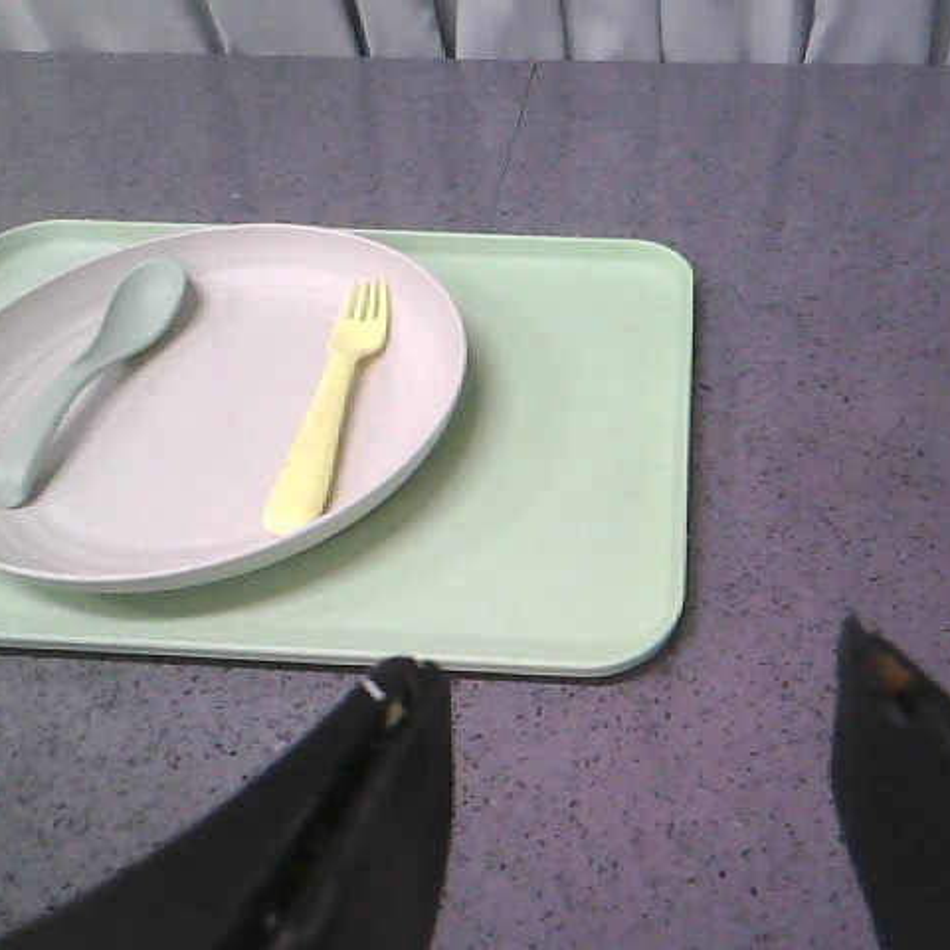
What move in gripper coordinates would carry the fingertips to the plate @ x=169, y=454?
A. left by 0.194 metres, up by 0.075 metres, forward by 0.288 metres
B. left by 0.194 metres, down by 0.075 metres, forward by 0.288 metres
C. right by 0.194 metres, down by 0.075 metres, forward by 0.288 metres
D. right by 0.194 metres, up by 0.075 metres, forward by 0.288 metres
B
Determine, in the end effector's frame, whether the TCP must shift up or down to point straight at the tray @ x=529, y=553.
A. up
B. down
B
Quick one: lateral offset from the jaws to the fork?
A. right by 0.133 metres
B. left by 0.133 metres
B
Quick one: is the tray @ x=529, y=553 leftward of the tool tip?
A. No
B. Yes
B
